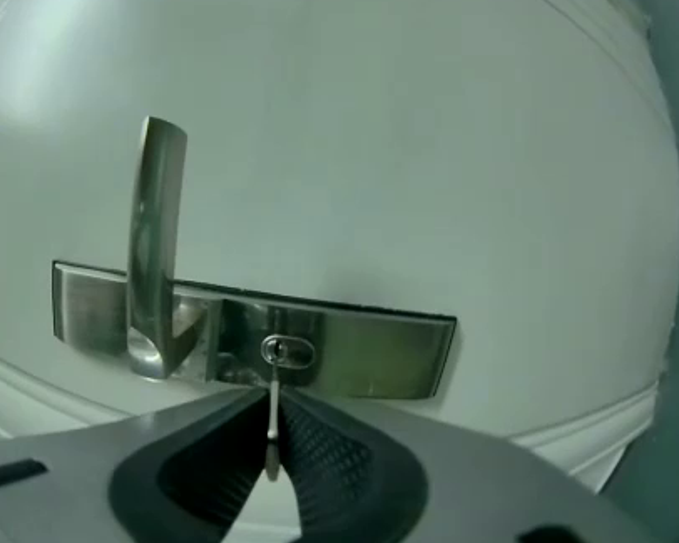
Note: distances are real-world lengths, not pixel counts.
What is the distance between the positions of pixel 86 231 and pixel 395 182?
0.24 metres

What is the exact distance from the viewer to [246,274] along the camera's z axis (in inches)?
6.45

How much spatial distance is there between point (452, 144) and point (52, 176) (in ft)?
1.09

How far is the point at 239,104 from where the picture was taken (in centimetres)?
14.9

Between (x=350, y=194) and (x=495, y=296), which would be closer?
(x=350, y=194)

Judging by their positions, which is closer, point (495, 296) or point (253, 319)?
point (253, 319)

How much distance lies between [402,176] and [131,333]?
19.7 cm

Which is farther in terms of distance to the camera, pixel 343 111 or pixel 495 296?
pixel 495 296

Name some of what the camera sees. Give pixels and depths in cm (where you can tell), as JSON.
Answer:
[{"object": "keyhole", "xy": [276, 351], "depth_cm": 16.4}, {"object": "thin silver key", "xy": [271, 418]}]

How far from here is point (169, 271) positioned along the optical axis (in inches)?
4.18

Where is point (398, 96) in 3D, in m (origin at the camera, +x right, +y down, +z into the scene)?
(0.052, -0.133, 0.175)

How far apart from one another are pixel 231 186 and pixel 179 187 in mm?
50

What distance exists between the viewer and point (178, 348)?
11.9 cm

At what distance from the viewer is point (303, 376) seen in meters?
0.17

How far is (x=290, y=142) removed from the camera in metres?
0.16

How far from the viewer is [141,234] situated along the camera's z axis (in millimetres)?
89

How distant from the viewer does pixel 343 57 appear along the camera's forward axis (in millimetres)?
162

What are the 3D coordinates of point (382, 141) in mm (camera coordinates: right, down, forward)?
(34, -94, 175)
